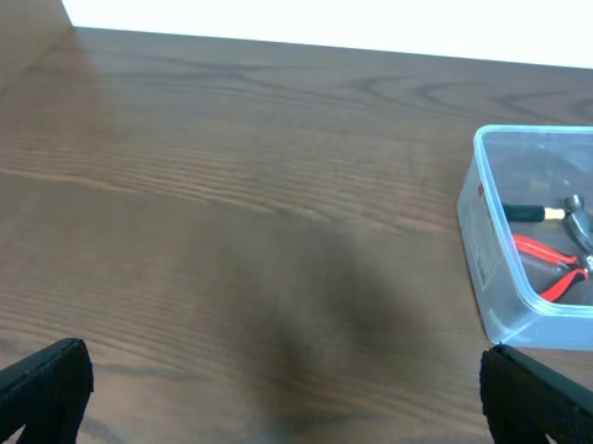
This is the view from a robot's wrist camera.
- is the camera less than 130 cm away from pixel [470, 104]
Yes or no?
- Yes.
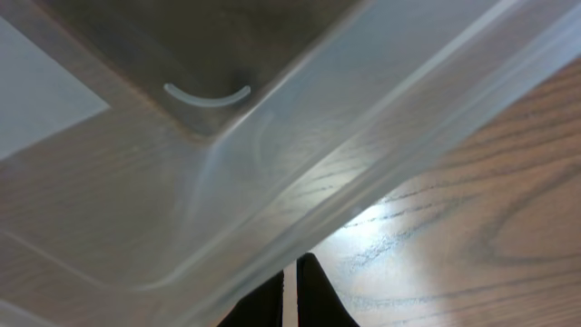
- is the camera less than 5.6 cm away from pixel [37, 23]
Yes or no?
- No.
